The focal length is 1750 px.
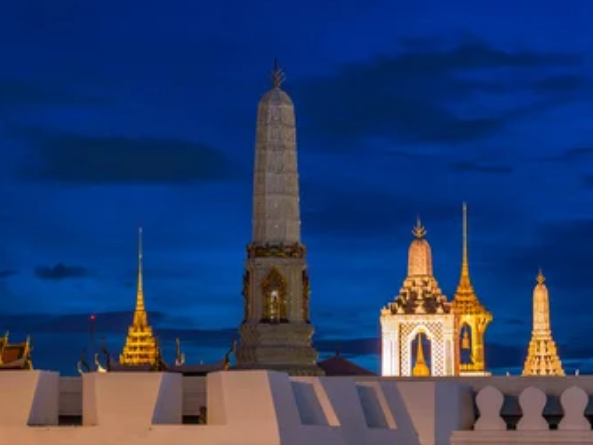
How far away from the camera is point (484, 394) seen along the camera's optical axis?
20873 mm

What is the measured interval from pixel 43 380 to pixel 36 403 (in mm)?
287

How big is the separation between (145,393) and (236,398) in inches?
41.9

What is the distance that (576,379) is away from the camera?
21.3 m

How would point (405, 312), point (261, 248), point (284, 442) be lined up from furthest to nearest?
point (405, 312), point (261, 248), point (284, 442)

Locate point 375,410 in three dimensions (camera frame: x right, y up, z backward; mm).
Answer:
(946, -2252, -20975)

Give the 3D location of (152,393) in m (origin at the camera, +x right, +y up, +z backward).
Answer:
(-1.65, -1.96, -20.05)

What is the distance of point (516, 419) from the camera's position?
21195mm

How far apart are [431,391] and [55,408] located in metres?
4.45

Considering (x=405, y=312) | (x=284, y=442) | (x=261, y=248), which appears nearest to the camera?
(x=284, y=442)

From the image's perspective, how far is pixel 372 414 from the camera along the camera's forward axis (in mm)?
20928

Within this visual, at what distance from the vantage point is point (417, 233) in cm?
7055

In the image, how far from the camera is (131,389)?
789 inches

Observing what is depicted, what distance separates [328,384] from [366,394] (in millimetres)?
671

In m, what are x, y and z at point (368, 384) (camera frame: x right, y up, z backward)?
(0.87, -1.95, -21.13)

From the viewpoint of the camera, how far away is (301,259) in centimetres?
4139

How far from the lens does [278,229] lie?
136 feet

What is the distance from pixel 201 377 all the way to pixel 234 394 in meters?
1.64

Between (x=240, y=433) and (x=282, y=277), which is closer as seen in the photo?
(x=240, y=433)

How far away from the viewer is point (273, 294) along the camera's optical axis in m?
41.5

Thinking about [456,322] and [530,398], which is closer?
[530,398]

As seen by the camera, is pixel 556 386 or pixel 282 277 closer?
pixel 556 386

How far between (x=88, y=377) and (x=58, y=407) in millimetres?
857
